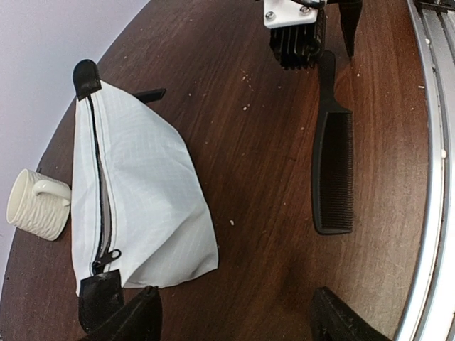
Query: In image coordinates where x increases rightward, what sign, negative or positive, does the horizontal displacement from the slim black comb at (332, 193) to the zip at (104, 257) have? Format: JSON
Result: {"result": "negative"}
Query: To centre the white pouch in a zoomed-in view, which direction should the view window pan, left or right? Format: JSON
Result: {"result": "left"}
Query: If the zip at (104, 257) gets towed away from the middle of the image, which side goes last, right or left? Format: JSON
Result: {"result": "right"}
Query: Moving the center of a region of interest from the white pouch over to the slim black comb, is the horizontal move to the right or left? Format: JSON
Result: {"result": "right"}
Query: At a constant speed, which of the slim black comb or the zip at (104, 257) would the camera reach later if heading straight for it? Format: JSON
Result: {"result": "the slim black comb"}
Query: With equal real widths, which would appear wider in the image: the zip at (104, 257) or the slim black comb? Format: JSON
Result: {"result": "the zip"}
